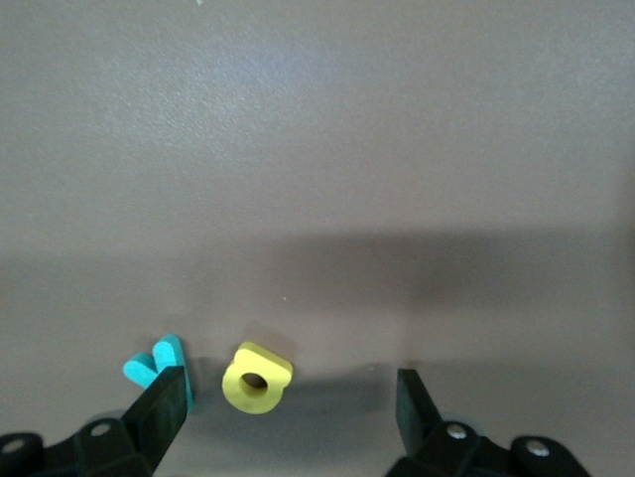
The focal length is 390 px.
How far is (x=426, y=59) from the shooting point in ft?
0.46

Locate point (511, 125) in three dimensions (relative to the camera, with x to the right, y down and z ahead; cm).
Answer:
(7.1, -4.2, 14.2)

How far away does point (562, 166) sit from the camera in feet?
0.47

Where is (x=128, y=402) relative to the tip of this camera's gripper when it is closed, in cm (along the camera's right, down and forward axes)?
(-7.2, 1.0, 0.1)

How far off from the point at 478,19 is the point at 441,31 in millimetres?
14

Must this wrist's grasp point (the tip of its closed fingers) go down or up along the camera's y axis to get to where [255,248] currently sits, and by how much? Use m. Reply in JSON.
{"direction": "up", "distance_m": 0.056}

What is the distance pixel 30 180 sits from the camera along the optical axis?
152mm

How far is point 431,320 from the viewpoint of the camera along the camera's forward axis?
15.4cm

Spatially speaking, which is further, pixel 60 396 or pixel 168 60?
pixel 60 396

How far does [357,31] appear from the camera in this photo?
0.14 meters

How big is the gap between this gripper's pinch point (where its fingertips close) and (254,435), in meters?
0.03

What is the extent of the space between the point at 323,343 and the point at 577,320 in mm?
102

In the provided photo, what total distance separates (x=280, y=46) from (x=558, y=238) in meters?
0.13

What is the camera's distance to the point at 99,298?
0.16 m

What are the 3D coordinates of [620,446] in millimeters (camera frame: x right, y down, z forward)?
(125, 86, 158)

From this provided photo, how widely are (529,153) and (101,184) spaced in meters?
0.17

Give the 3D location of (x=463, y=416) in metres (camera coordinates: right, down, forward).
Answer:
(0.060, 0.074, 0.159)

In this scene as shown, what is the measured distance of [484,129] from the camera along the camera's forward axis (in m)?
0.14

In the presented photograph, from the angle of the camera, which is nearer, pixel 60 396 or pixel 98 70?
pixel 98 70

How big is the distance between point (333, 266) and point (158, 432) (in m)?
0.08

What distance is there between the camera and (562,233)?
0.15 m

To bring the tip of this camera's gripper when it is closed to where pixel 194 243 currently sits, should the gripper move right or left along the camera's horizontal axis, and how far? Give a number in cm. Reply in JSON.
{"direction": "left", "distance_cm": 3.9}

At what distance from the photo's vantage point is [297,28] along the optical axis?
140mm

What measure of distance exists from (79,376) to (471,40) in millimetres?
207
